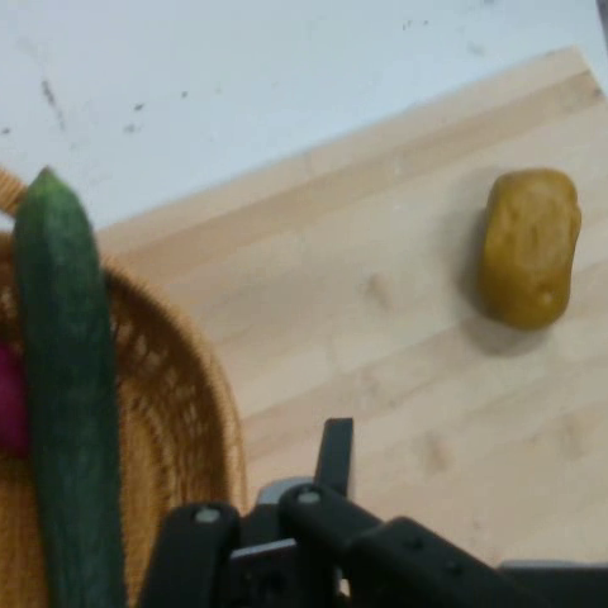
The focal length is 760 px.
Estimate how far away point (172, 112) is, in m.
0.497
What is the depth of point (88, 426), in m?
0.346
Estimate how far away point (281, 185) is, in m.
0.480
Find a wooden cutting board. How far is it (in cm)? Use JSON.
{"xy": [323, 266], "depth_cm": 46.5}
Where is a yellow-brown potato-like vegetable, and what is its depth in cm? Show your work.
Position in the image: (535, 214)
Edges: (520, 327), (539, 168)
Span in pixels = sqrt((539 - 520)^2 + (327 - 168)^2) = 160 px
True span ≈ 9.3 cm
Depth = focal length * true span / span in pixels = 760 * 9.3 / 160 = 44.2 cm
